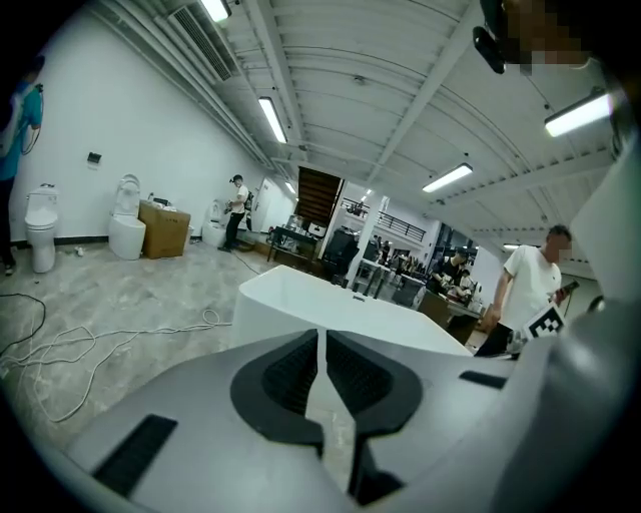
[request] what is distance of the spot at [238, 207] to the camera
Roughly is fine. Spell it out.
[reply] three hundred five centimetres
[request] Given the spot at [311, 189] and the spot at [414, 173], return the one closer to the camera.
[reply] the spot at [414, 173]
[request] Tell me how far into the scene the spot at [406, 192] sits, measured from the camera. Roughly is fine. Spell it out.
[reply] three hundred seventy centimetres
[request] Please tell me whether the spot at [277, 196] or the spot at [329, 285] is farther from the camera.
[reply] the spot at [277, 196]
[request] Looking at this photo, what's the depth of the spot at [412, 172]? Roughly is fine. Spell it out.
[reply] two hundred seventy-seven centimetres
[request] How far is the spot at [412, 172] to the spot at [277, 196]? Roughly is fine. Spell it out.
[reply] five hundred twenty-five centimetres
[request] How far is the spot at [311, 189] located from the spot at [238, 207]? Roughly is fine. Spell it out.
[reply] two hundred sixty-four centimetres
